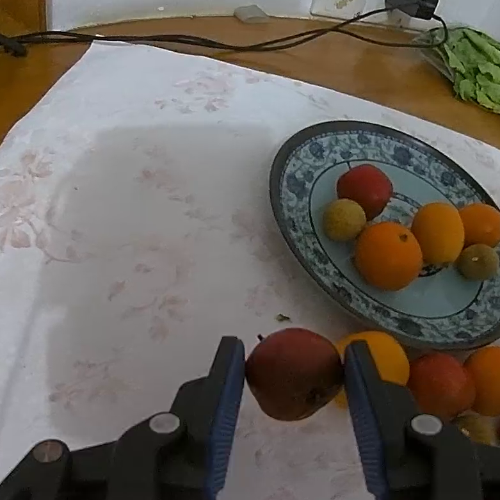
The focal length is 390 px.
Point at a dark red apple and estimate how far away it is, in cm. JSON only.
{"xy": [294, 370], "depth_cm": 11.4}
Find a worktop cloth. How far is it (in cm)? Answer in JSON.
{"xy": [116, 237], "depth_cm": 18.0}
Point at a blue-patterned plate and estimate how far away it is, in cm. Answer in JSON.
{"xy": [443, 309], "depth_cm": 20.5}
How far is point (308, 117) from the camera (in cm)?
29.7
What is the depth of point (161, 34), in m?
0.336
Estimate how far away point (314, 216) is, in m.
0.217
